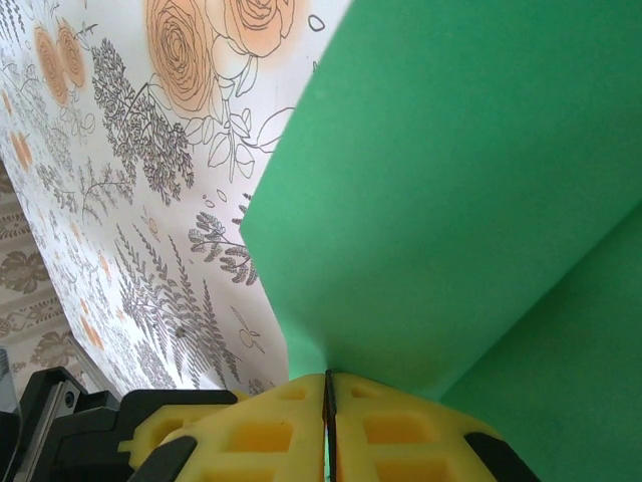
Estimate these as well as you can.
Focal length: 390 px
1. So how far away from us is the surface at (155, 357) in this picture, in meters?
It's roughly 0.266 meters from the lens.
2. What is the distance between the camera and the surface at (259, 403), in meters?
0.074 meters from the camera.
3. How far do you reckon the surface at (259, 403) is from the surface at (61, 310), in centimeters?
I'd say 70.2 centimeters.
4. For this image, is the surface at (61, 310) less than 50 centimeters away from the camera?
no
